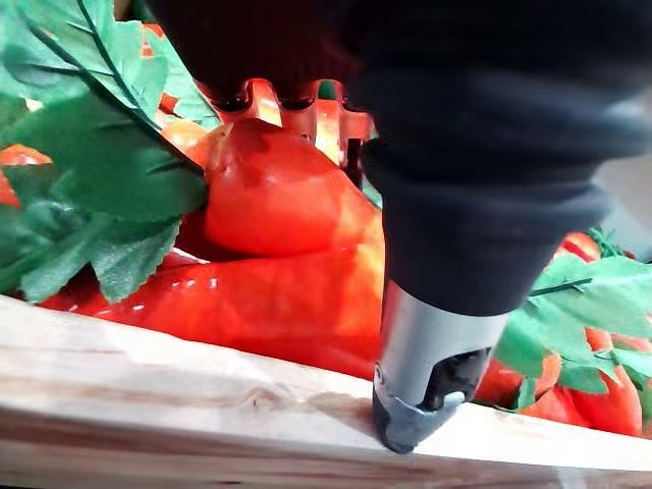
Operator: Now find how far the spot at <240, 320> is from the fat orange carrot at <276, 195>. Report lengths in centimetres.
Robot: 4.2
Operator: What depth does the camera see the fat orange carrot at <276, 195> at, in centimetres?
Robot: 9.7
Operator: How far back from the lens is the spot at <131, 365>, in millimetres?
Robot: 86
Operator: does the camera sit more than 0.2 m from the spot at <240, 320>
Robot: No
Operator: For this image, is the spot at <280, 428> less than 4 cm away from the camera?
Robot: No
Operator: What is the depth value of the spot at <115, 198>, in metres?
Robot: 0.096
